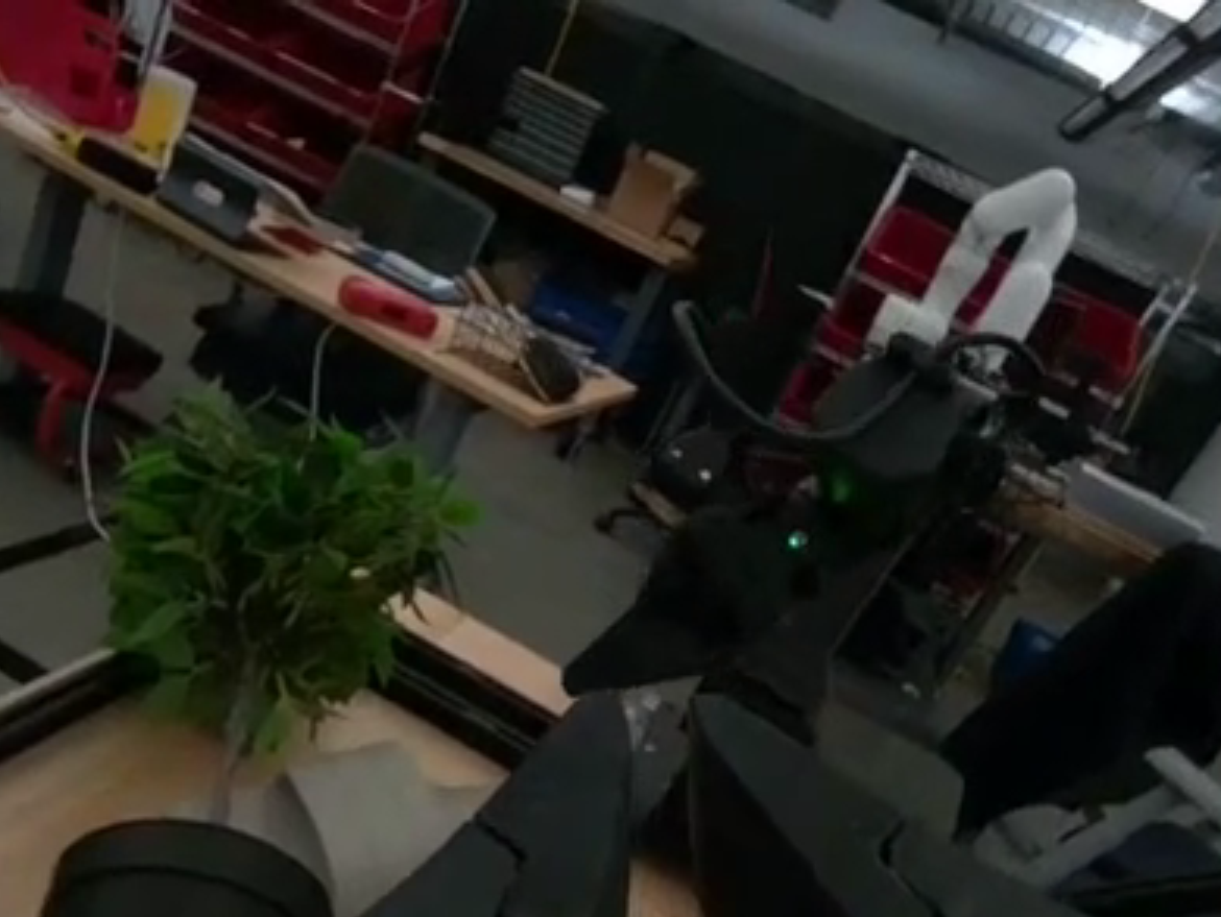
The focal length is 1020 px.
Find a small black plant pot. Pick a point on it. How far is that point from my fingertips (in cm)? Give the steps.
Where the fingertips would meet: pixel (661, 749), depth ≈ 11.0 cm
Small black plant pot: pixel (173, 887), depth ≈ 38.7 cm
Ahead = object depth - fingertip depth = 38.7 - 11.0 = 27.7 cm
Right of the fingertips ≈ -16.1 cm
Down from the fingertips ≈ 10.2 cm
Total distance = sqrt(ahead^2 + right^2 + down^2) = sqrt(27.7^2 + (-16.1)^2 + 10.2^2) = 33.6 cm
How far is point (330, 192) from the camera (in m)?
2.780
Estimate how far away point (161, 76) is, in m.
2.383
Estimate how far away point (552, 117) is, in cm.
425.0
